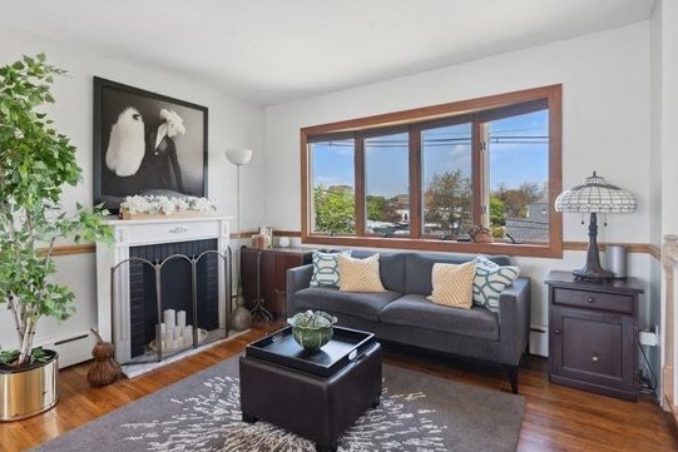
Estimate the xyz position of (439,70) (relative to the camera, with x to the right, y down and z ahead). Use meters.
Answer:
(0.95, -1.50, 3.66)

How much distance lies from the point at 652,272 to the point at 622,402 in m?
0.94

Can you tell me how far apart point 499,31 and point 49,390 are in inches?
158

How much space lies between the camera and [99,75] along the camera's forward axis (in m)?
3.06

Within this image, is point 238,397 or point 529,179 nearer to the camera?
point 238,397

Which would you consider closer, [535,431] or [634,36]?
[535,431]

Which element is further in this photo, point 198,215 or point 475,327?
point 198,215

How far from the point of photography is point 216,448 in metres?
2.00

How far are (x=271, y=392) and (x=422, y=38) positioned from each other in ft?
8.98

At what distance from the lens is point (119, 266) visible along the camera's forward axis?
2.97 metres

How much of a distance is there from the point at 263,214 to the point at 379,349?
2993 millimetres

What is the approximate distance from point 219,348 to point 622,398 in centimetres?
304

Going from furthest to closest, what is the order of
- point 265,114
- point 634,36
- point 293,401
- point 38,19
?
point 265,114
point 634,36
point 38,19
point 293,401

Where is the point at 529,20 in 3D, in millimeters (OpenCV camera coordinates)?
(1346, -1466, 2742)

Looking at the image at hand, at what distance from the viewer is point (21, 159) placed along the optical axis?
2.07 m

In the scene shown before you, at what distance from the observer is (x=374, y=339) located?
2467mm

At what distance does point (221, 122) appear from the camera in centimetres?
423

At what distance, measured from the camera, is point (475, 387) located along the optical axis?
275cm

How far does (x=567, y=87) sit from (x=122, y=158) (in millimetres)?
3784

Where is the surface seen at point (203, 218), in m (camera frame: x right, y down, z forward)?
(-1.34, -0.08, 3.64)

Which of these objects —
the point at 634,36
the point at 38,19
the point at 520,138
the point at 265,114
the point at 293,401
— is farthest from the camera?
the point at 265,114

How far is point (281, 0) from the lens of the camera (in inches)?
91.9

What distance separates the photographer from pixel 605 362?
2.66 m
